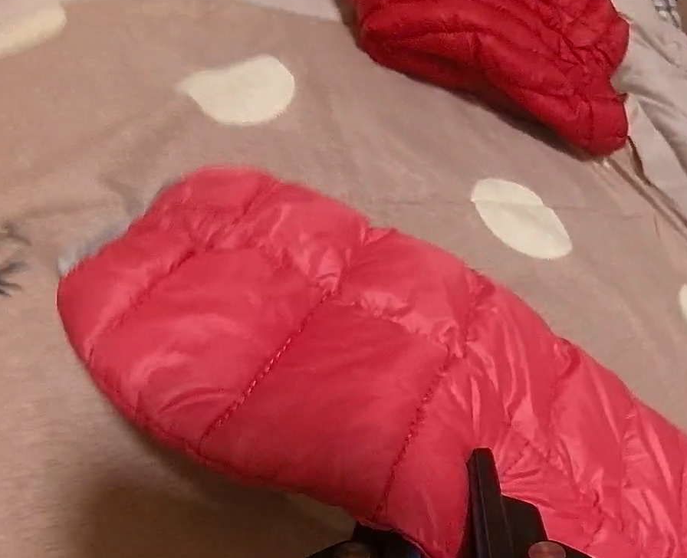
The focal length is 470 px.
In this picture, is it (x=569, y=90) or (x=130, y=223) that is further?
(x=569, y=90)

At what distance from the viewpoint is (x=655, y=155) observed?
0.402 m

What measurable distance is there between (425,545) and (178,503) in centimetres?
6.6

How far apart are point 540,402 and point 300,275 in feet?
0.271

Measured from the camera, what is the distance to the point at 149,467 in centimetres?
11.2

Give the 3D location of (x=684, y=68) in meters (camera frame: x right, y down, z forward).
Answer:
(0.501, -0.359, 0.549)

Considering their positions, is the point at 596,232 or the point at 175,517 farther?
the point at 596,232

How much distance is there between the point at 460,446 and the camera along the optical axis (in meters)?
0.103

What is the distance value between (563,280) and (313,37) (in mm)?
219

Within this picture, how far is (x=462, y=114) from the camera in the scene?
290 mm

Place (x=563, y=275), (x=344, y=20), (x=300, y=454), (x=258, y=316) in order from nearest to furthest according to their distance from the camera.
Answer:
(x=300, y=454) < (x=258, y=316) < (x=563, y=275) < (x=344, y=20)

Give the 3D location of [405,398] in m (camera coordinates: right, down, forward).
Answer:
(0.014, 0.028, 0.108)

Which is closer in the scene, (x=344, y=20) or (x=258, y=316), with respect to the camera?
(x=258, y=316)

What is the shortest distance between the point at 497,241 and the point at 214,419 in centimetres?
16.3

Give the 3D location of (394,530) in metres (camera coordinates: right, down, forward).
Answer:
(0.009, 0.051, 0.086)

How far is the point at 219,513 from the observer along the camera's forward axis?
11.2 centimetres

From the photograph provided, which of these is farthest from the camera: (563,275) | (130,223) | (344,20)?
(344,20)

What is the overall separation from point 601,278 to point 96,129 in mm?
263

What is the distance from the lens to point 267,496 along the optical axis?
0.119 metres

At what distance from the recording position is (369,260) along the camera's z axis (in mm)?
147

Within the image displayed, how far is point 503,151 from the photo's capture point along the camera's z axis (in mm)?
278

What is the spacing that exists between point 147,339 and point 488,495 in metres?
0.092

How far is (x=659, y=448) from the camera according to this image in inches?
5.18
